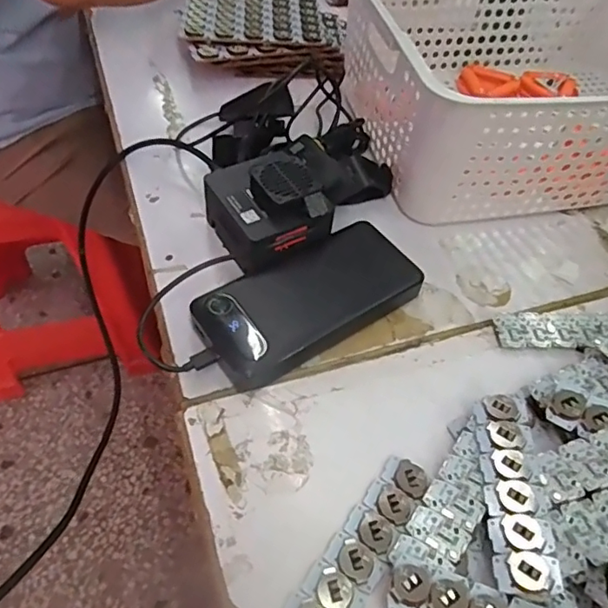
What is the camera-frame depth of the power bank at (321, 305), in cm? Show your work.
Edges: (211, 351), (405, 255)
Physical span parallel to the image plane ≈ 15.0 cm
Apparent span = sqrt((405 - 211)^2 + (351 - 255)^2) = 216 px
Focal length ≈ 540 px
Depth = focal length * physical span / apparent span = 540 * 15.0 / 216 = 37.5 cm
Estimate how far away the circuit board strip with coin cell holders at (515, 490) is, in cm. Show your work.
Edges: (498, 394), (533, 601)
Physical span parallel to the image plane ≈ 11.0 cm
Apparent span = sqrt((533 - 498)^2 + (601 - 394)^2) = 210 px
Depth = focal length * physical span / apparent span = 540 * 11.0 / 210 = 28.3 cm
